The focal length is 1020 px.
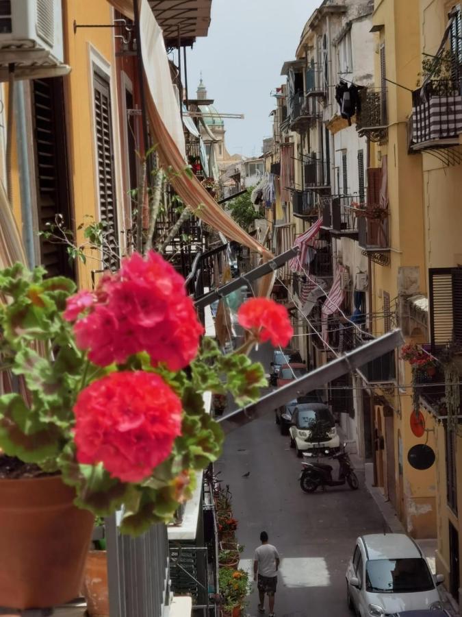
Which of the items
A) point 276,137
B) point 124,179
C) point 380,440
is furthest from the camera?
point 276,137

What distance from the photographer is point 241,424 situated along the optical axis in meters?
3.06

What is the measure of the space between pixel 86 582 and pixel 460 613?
14.6 meters

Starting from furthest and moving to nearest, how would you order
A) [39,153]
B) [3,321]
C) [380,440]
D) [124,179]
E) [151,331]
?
[380,440] > [124,179] > [39,153] > [3,321] > [151,331]

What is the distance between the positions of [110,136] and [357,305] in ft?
68.8

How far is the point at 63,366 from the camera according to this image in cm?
221

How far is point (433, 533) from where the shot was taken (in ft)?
71.0

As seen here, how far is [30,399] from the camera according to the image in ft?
13.0

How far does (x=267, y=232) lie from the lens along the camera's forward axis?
208ft

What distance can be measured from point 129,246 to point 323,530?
15536mm

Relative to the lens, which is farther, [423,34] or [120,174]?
[423,34]

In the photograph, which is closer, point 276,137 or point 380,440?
point 380,440

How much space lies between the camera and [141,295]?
1930mm

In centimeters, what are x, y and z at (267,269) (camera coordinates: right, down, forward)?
(24, -25, 672)

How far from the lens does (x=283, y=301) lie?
5306 cm

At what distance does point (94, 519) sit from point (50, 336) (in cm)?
54

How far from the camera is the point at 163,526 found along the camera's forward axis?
13.6 feet

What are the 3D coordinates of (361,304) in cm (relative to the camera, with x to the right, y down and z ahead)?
(367, -11, 2880)

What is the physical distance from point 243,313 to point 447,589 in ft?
54.3

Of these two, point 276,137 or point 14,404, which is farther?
point 276,137

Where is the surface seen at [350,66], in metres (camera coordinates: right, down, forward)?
(3.67, -7.39, 31.25)

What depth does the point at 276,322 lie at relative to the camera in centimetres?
238

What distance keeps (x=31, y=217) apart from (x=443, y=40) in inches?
421
